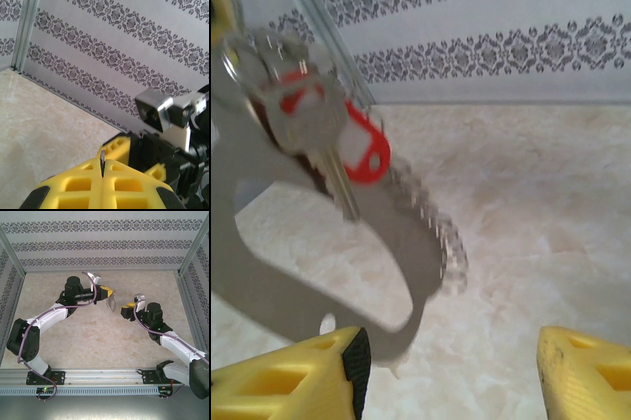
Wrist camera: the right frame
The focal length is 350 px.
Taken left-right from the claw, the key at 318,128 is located 0.04 m left.
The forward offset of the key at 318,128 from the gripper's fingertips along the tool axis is 0.04 m.
